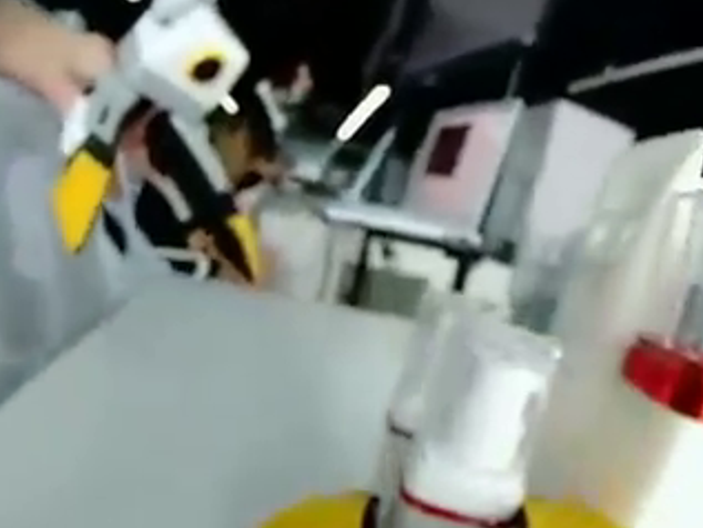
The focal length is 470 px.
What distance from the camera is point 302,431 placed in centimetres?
27.4

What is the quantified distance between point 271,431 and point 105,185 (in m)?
0.165

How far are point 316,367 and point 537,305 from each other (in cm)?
393.5

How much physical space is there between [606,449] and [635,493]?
15mm

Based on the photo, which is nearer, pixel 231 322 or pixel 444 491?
pixel 444 491

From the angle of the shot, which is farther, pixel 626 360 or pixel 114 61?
pixel 114 61

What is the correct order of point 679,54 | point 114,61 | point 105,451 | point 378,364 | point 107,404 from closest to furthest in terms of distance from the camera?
point 105,451
point 107,404
point 114,61
point 378,364
point 679,54

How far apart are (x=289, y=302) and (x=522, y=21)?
525mm

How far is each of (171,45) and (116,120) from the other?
59 millimetres

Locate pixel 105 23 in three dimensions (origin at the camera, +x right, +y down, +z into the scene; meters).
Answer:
(-3.028, -2.757, 4.443)

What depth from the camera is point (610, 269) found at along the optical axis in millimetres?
121

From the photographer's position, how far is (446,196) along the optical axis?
34.02 inches

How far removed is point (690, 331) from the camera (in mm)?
85

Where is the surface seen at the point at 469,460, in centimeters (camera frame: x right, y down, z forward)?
(2.4, 4.2, 9.1)

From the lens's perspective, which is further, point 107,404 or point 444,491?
point 107,404

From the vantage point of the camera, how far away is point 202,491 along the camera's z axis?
191 millimetres

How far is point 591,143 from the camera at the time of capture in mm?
4094

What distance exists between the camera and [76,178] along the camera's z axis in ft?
0.653

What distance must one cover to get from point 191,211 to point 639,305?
0.303 meters

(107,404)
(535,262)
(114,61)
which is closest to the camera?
(107,404)

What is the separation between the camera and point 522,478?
9.3 cm

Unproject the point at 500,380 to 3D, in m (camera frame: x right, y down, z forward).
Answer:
(0.029, 0.023, 0.089)

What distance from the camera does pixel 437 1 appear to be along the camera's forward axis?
103.7 cm
